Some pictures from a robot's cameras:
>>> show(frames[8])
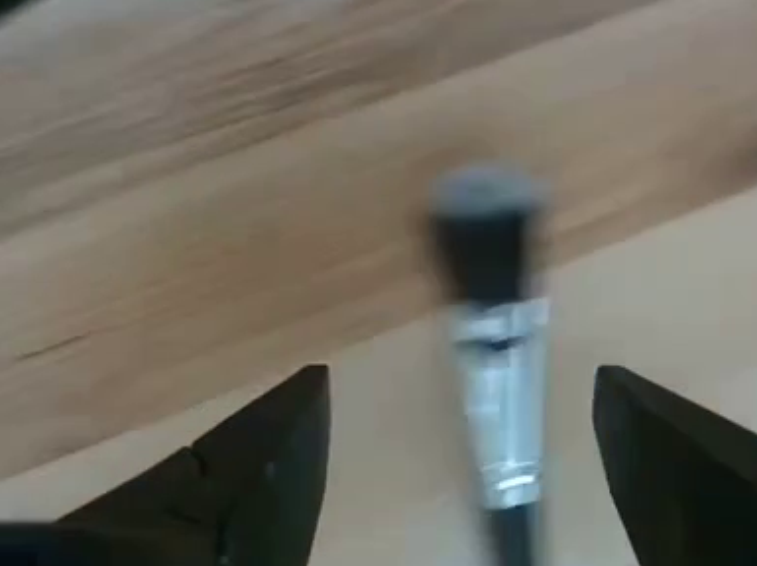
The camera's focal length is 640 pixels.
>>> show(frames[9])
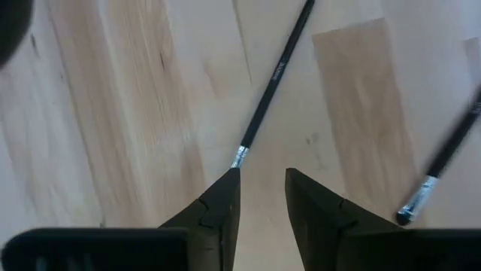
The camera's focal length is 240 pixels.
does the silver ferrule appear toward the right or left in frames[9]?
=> right
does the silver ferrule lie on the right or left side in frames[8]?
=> right
